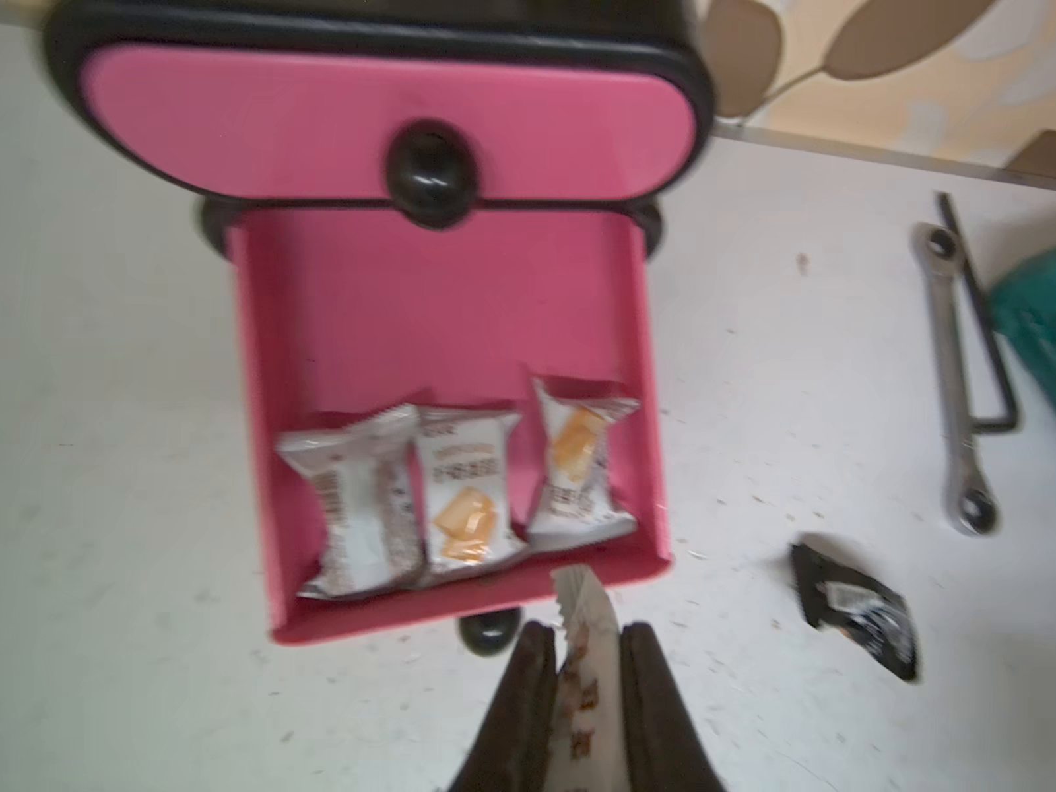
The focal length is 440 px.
Let's figure out how wide the round black knob seen at (429, 166) is.
I'd put it at 2.7 cm.
depth check: the black packet vs the round black knob seen at (429, 166), which is farther
The farther one is the black packet.
Does the black packet fit in 2 cm of space side to side? Reply YES or NO.
NO
Any idea how far the round black knob seen at (429, 166) is from the black packet seen at (847, 600)?
Around 28.1 cm.
